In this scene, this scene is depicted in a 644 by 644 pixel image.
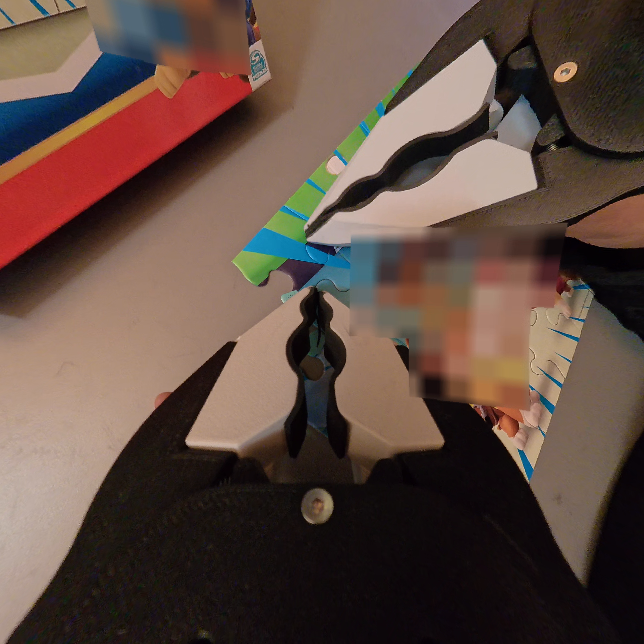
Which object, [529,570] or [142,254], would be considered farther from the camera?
[142,254]

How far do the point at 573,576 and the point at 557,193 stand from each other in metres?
0.106

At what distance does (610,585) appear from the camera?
0.184m

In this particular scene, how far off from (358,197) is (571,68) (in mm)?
81

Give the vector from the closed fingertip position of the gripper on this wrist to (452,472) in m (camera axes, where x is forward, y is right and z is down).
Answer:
(-0.093, 0.029, 0.047)

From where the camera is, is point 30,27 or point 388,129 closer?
point 30,27

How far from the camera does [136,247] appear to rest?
131mm

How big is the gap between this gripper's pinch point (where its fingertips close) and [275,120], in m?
0.113

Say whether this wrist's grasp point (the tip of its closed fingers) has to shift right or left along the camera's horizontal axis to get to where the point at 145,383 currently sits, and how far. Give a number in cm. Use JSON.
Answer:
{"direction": "left", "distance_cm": 8.1}

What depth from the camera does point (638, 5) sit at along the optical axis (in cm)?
7.9

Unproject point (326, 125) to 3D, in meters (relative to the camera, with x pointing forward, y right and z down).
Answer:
(0.175, 0.003, -0.127)

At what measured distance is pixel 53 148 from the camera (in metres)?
0.093

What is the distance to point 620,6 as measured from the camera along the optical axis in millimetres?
81

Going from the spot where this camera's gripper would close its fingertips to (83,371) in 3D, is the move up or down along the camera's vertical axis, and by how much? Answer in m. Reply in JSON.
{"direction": "down", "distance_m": 0.036}

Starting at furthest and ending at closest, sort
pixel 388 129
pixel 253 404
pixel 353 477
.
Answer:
pixel 353 477, pixel 388 129, pixel 253 404

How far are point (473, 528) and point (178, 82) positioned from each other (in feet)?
0.564

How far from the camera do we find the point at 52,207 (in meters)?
0.099

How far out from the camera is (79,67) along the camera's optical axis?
89 millimetres

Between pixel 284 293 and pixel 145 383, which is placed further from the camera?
pixel 284 293

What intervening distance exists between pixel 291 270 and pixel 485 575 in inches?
5.40

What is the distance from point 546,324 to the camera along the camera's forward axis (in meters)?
0.206

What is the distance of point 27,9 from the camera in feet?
0.253

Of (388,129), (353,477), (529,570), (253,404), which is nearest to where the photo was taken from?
(529,570)

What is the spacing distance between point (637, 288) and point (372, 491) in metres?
0.243

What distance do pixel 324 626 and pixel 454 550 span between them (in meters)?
0.023

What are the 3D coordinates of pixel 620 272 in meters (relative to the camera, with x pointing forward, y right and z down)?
(0.178, 0.197, -0.032)

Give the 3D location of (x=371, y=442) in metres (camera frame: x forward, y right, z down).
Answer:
(0.067, 0.012, 0.030)
